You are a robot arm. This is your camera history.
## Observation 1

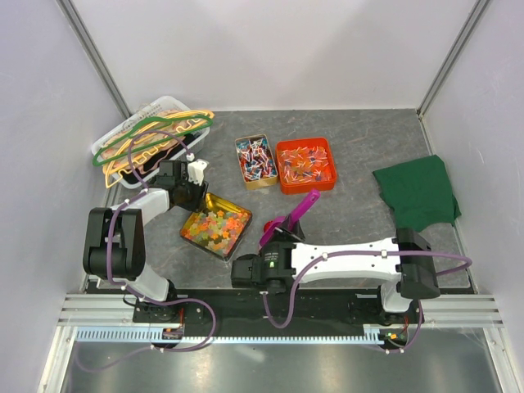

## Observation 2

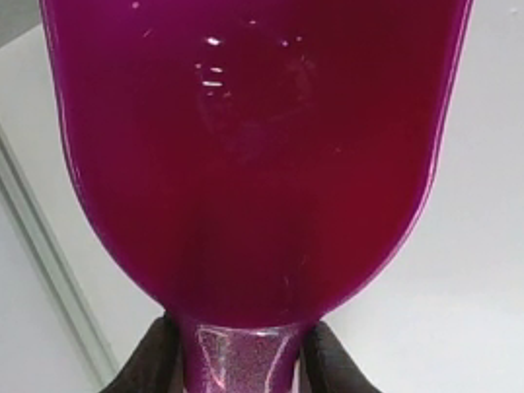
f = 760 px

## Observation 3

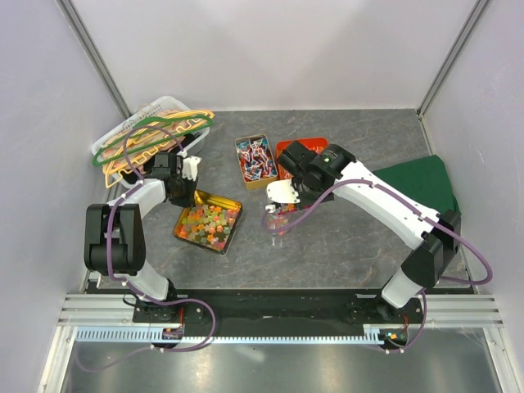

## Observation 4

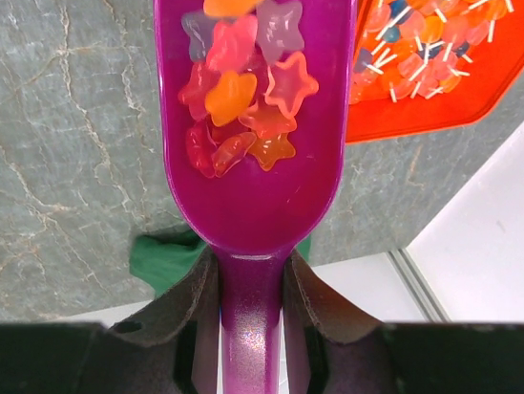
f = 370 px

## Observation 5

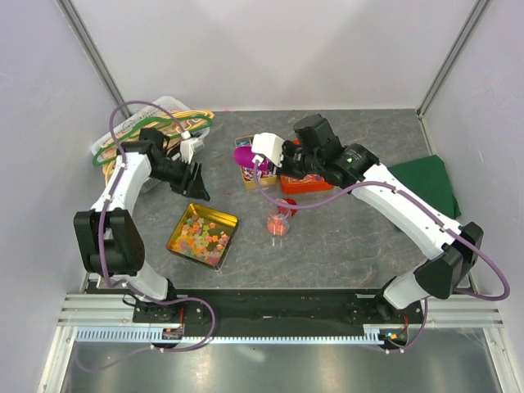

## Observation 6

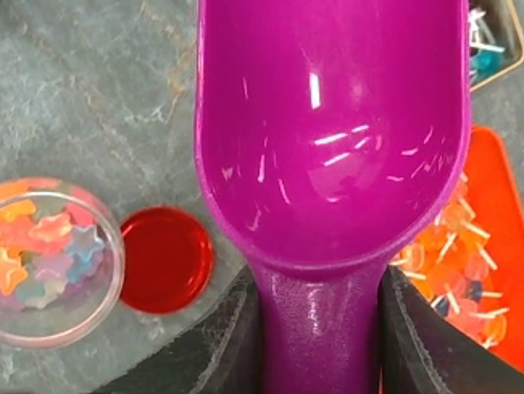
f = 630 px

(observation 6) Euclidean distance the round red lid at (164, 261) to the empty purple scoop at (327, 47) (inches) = 11.2
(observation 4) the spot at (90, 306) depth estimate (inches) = 20.6
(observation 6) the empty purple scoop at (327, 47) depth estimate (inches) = 5.1
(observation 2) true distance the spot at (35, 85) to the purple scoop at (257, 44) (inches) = 31.9
